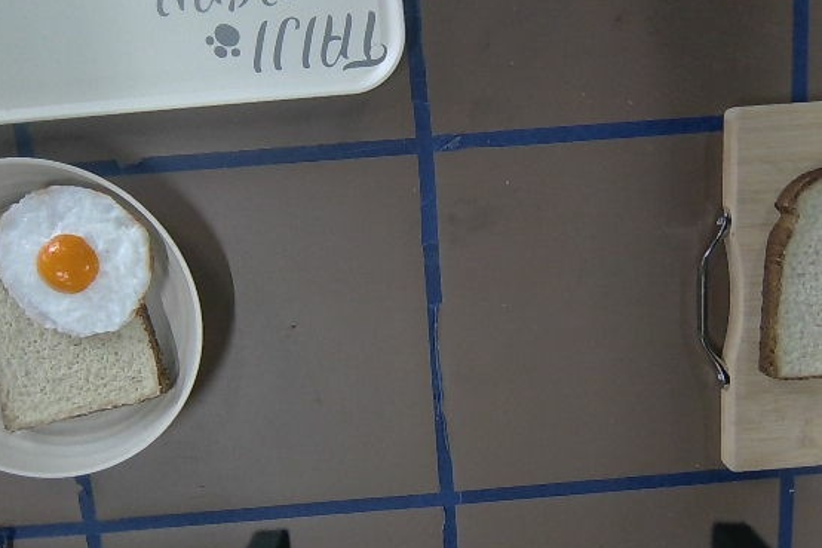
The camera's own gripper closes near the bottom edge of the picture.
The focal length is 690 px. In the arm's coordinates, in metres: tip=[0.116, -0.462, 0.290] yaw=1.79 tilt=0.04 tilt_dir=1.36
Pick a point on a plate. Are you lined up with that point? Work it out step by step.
Plate: pixel (88, 444)
Going straight down, the gripper lands at: (449, 325)
Gap right in the picture ≈ -0.234 m
Gap up in the picture ≈ -0.070 m
Picture right, in the arm's axes = (cos(yaw), sin(yaw)) = (cos(1.79), sin(1.79)) = (-0.217, 0.976)
Picture up, in the arm's axes = (-sin(yaw), cos(yaw)) = (-0.976, -0.217)
Move = gap right × picture right + gap up × picture up = -0.234 × (-0.217, 0.976) + (-0.070) × (-0.976, -0.217) = (0.119, -0.213) m
Goal = tip + move = (0.116, -0.462) + (0.119, -0.213) = (0.235, -0.675) m
Length of the move = √(0.119² + (-0.213)²) = 0.244 m
Lined up (within 0.02 m)? 0.244 ≥ 0.02, so no
